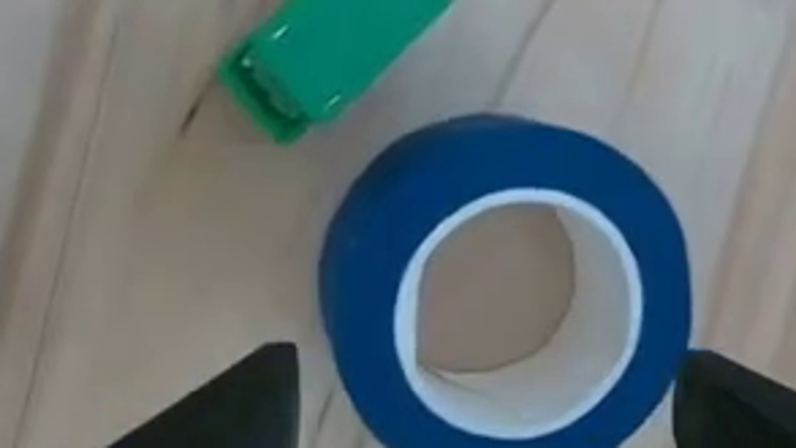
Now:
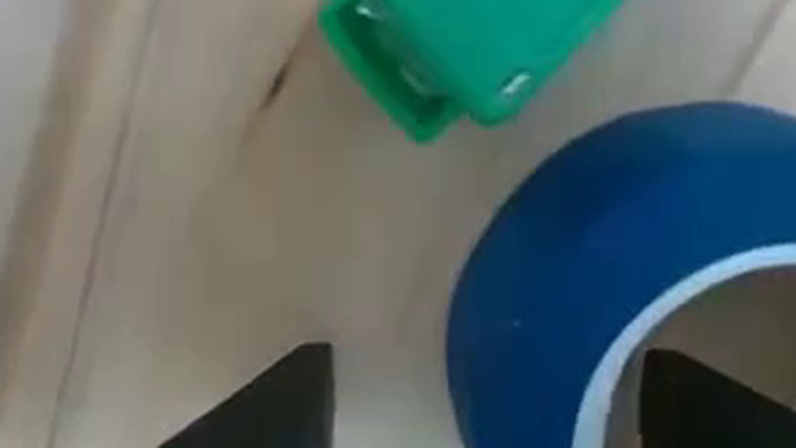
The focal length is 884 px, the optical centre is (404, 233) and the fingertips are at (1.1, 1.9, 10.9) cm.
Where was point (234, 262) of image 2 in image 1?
[166, 235]
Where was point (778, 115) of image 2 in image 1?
[516, 122]
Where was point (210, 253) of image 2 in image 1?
[149, 230]
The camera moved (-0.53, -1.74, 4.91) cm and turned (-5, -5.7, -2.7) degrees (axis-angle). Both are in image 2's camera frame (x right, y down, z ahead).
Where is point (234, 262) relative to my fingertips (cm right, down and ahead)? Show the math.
Match in image 1: (166, 235)
Lens distortion: small
Without the rotation = (166, 235) rotated by (5, 5.7, 2.7) degrees = (259, 149)
Disparity in y = 149 - 262 = -113 px
Pixels from centre = 149 - 233 = -84 px
Depth = (focal length * move down - pixels from centre * move ahead) / disparity = (884 * (-1.74) - (-84) * 4.91) / (-113) = (-1538.16 - (-412.44)) / (-113) = -1125.72 / (-113) = 10.0 cm
Right of the camera = (x - centre x) * depth / focal length = (234 - 404) * 10.0 / 884 = -1.9 cm
Down from the camera = (y - centre y) * depth / focal length = (262 - 233) * 10.0 / 884 = 0.3 cm
From the fingertips = (right, down, depth) - fingertips = (-1.9, 0.3, 10.0) - (1.1, 1.9, 10.9) = (-3.0, -1.6, -0.9) cm
Between the fingers? maybe
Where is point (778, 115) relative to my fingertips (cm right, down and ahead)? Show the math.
Match in image 1: (516, 122)
Lens distortion: small
Without the rotation = (516, 122) rotated by (5, 5.7, 2.7) degrees = (616, 47)
Disparity in x = 616 - 778 = -162 px
Pixels from centre = 616 - 404 = 212 px
Depth = (focal length * move right - pixels from centre * move ahead) / disparity = (884 * (-0.53) - 212 * 4.91) / (-162) = (-468.52 - 1040.92) / (-162) = -1509.44 / (-162) = 9.3 cm
Right of the camera = (x - centre x) * depth / focal length = (778 - 404) * 9.3 / 884 = 3.9 cm
Down from the camera = (y - centre y) * depth / focal length = (115 - 233) * 9.3 / 884 = -1.2 cm
From the fingertips = (right, down, depth) - fingertips = (3.9, -1.2, 9.3) - (1.1, 1.9, 10.9) = (2.8, -3.1, -1.6) cm
Between the fingers? no
